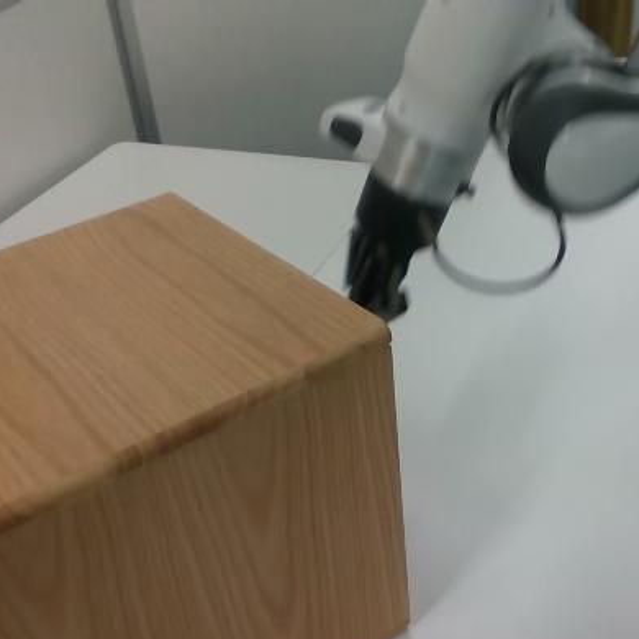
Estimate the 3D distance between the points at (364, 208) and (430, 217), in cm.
5.7
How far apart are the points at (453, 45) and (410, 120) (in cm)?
6.8
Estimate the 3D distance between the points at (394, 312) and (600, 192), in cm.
22.2
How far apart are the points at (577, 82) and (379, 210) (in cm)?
20.4
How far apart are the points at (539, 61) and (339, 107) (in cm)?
16.8
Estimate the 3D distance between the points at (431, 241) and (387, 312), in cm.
7.1
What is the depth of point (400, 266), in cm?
85.3
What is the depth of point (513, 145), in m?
0.713
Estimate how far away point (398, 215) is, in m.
0.822
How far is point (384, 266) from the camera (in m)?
0.851
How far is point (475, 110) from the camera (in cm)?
76.5
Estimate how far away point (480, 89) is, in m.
0.749
